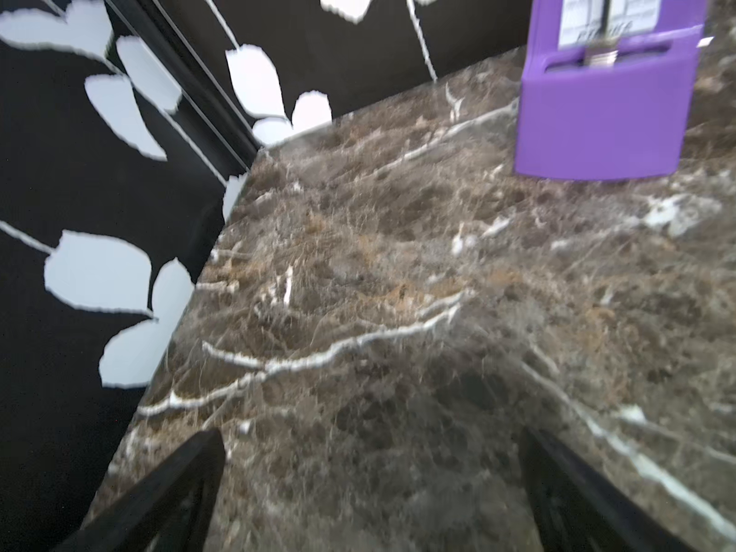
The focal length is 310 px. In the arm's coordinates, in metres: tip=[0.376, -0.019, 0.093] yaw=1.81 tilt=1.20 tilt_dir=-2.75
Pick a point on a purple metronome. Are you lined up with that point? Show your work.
Purple metronome: at (607, 109)
Spot straight below the gripper: (435, 481)
Error right in the image ≈ 0.136 m
Error up in the image ≈ 0.158 m
Image right, in the arm's axes = (cos(yaw), sin(yaw)) = (cos(1.81), sin(1.81)) = (-0.237, 0.972)
Image up, in the arm's axes = (-sin(yaw), cos(yaw)) = (-0.972, -0.237)
Move = error right × image right + error up × image up = 0.136 × (-0.237, 0.972) + 0.158 × (-0.972, -0.237) = (-0.186, 0.095) m
Target = tip + move = (0.376, -0.019) + (-0.186, 0.095) = (0.190, 0.076) m
Length of the move = √((-0.186)² + 0.095²) = 0.209 m
Lined up (within 0.02 m)? 0.209 ≥ 0.02, so no
